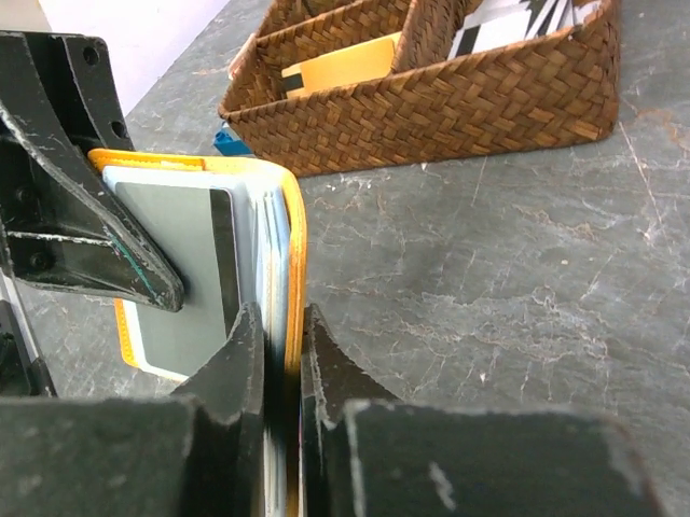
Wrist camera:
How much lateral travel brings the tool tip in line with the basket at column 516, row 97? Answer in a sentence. The lateral shift required before the jaws line up with the basket is 12.9 centimeters to the right.
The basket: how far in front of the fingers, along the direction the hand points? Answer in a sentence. Counting only the direction the gripper points, the basket is ahead of the jaw tips by 15.4 centimeters.
